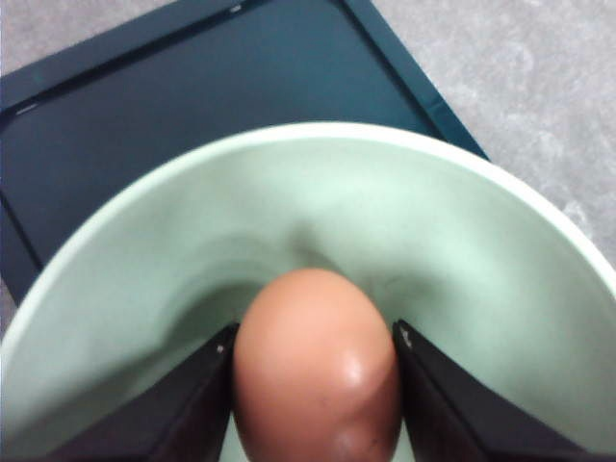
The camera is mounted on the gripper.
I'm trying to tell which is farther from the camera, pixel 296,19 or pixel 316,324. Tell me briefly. pixel 296,19
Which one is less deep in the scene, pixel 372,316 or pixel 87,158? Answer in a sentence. Pixel 372,316 is nearer the lens.
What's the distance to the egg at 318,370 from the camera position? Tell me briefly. Close to 10 cm.
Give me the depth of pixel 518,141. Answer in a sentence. The depth is 18 cm.
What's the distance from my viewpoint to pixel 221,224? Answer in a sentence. I'd say 12 cm.
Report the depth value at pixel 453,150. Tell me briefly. Approximately 11 cm.
